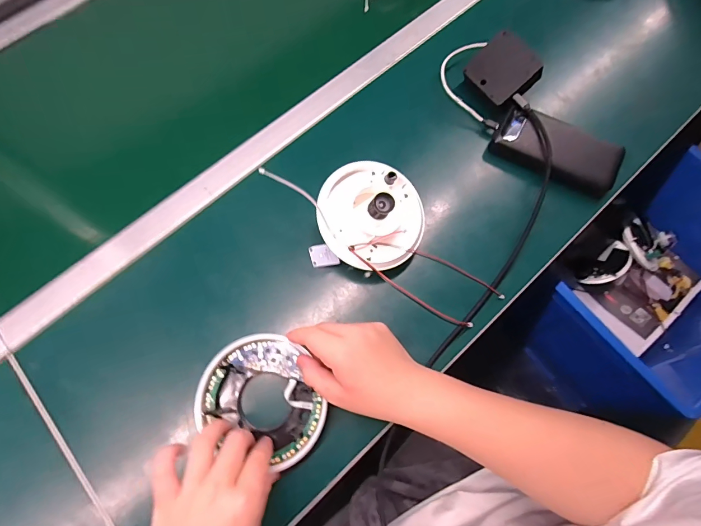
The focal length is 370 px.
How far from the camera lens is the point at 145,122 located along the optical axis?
732 mm

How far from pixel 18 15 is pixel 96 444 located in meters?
0.698

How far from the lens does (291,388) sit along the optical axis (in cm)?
39.8

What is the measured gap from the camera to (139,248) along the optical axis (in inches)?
18.53

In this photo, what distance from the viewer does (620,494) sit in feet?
1.059

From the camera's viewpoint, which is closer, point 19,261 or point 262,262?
point 262,262

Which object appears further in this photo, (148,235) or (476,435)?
(148,235)

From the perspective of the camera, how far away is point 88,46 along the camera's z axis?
65.0 centimetres

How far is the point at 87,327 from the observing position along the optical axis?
433mm

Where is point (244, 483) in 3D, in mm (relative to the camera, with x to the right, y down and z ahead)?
(-90, 187, 317)

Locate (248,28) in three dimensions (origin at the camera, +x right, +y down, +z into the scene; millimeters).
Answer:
(-188, -431, 686)

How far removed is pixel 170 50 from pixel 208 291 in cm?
52.0

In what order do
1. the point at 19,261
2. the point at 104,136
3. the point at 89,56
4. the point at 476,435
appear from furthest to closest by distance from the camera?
the point at 19,261
the point at 104,136
the point at 89,56
the point at 476,435

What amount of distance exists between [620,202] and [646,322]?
0.251m

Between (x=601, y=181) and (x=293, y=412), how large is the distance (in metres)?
0.452

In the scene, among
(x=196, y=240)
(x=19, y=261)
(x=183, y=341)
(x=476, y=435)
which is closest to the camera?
(x=476, y=435)

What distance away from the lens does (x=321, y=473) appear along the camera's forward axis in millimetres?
388

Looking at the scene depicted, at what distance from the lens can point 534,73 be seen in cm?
47.3

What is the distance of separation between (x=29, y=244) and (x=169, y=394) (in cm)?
65.9

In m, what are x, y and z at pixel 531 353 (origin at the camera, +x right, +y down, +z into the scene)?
(0.402, 0.201, 0.830)

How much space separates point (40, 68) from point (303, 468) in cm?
76.2

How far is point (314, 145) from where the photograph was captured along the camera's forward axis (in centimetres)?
52.2

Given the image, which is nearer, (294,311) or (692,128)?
(294,311)
